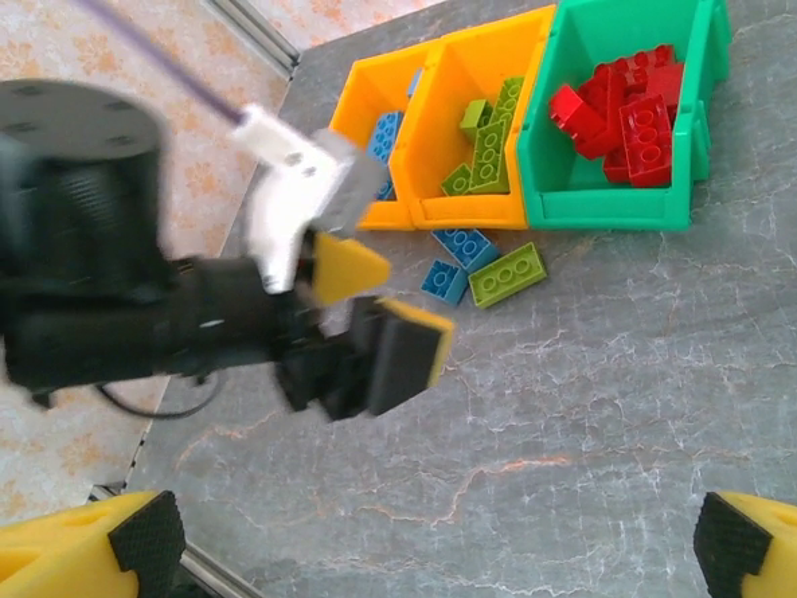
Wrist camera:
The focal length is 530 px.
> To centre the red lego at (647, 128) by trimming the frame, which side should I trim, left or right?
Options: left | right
left
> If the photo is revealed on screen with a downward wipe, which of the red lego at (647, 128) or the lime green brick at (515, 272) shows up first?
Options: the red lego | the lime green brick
the red lego
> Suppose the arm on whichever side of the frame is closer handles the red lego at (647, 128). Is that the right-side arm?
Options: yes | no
yes
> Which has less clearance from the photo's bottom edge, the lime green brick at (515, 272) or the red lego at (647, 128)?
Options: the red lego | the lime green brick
the lime green brick
